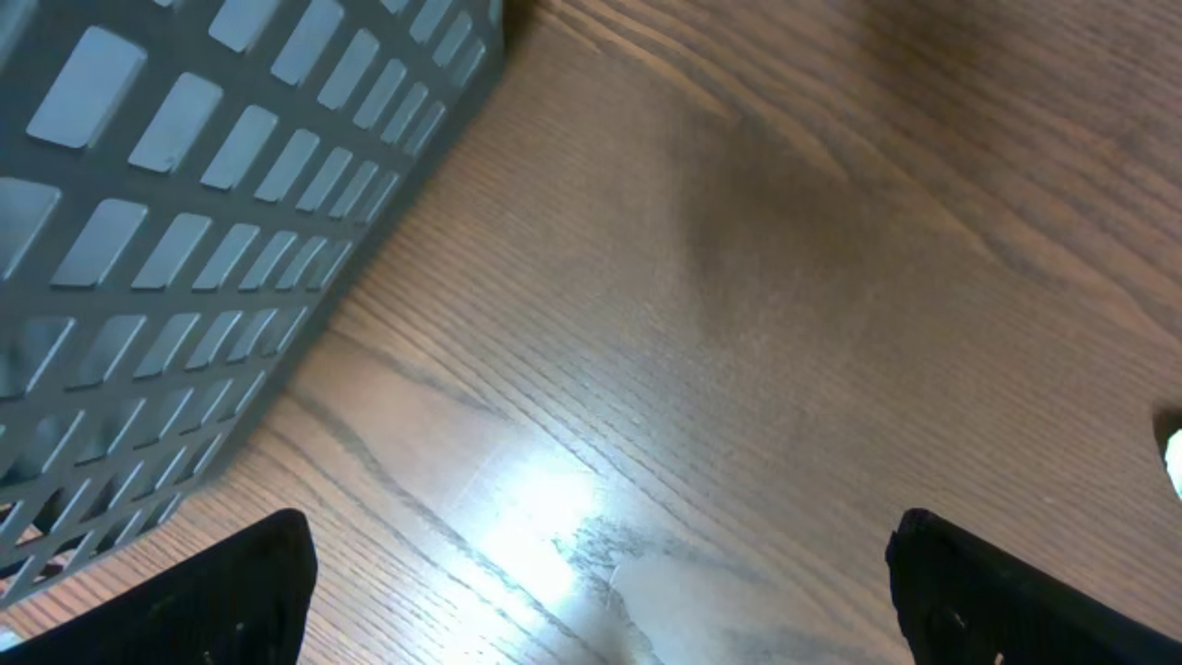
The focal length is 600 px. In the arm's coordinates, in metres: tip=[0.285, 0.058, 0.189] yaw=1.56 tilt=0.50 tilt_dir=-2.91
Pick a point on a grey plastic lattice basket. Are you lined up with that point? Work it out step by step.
Grey plastic lattice basket: at (228, 128)
Where the gripper would land: (645, 415)
Gap right in the image ≈ -0.107 m
Gap up in the image ≈ 0.090 m
Image right, in the arm's axes = (cos(yaw), sin(yaw)) = (cos(1.56), sin(1.56)) = (0.011, 1.000)
Image up, in the arm's axes = (-sin(yaw), cos(yaw)) = (-1.000, 0.011)
Move = gap right × image right + gap up × image up = -0.107 × (0.011, 1.000) + 0.090 × (-1.000, 0.011) = (-0.091, -0.106) m
Goal = tip + move = (0.285, 0.058) + (-0.091, -0.106) = (0.194, -0.048) m
Distance to move = √((-0.091)² + (-0.106)²) = 0.140 m
Lined up (within 0.02 m)? 0.140 ≥ 0.02, so no
